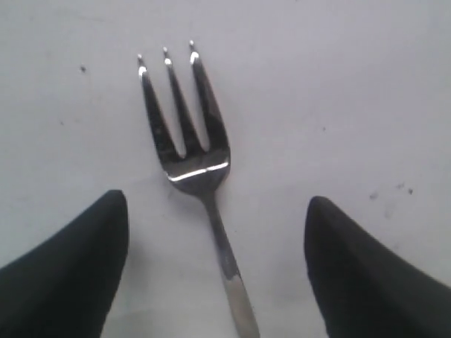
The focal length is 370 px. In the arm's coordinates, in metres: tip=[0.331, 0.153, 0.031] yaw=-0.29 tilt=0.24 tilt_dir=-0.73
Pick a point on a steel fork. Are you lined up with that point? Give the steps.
Steel fork: at (188, 145)
Where the gripper would land: (208, 198)
Gap right in the picture ≈ -0.007 m
Gap up in the picture ≈ 0.022 m
Picture right, in the arm's axes = (cos(yaw), sin(yaw)) = (cos(-0.29), sin(-0.29)) = (0.958, -0.286)
Picture up, in the arm's axes = (-sin(yaw), cos(yaw)) = (0.286, 0.958)
Move = gap right × picture right + gap up × picture up = -0.007 × (0.958, -0.286) + 0.022 × (0.286, 0.958) = (0.000, 0.023) m
New position = tip + move = (0.331, 0.153) + (0.000, 0.023) = (0.331, 0.176) m
Length of the move = √(0.000² + 0.023²) = 0.023 m
Lined up (within 0.02 m)? 0.023 ≥ 0.02, so no
